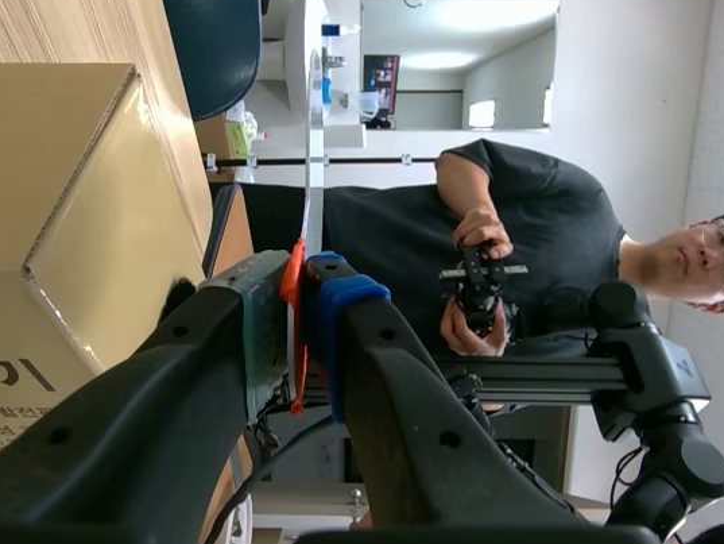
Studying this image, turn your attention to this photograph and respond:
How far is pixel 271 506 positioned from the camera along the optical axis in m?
2.73

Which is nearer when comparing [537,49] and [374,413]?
[374,413]

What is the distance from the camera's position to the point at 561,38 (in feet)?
7.90

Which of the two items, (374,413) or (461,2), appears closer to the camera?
(374,413)

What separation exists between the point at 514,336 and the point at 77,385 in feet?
3.15

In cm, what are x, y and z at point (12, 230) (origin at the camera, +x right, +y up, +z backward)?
(-8.9, 1.1, -13.1)

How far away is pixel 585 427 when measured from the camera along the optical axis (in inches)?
113.89

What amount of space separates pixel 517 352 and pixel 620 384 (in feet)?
0.62

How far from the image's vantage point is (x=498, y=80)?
2677 millimetres

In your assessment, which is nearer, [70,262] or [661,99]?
[70,262]

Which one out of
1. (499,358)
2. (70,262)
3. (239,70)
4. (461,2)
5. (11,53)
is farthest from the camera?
(461,2)

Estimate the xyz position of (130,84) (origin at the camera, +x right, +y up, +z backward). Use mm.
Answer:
(-81, 66, -180)

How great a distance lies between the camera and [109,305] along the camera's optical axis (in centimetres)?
17.2

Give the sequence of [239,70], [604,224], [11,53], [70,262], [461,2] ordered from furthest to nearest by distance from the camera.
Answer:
[461,2] → [604,224] → [239,70] → [11,53] → [70,262]

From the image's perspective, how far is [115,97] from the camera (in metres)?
0.17

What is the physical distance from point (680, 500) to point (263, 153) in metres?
2.13

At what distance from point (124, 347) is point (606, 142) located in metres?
2.71

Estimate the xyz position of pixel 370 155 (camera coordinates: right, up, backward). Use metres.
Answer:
(0.040, 0.583, -2.642)

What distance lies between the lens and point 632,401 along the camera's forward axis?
84.6cm

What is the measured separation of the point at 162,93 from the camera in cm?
47.4

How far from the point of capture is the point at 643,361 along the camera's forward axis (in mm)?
873

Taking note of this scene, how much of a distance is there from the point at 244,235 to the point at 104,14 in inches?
18.53

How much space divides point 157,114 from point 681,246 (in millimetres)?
946
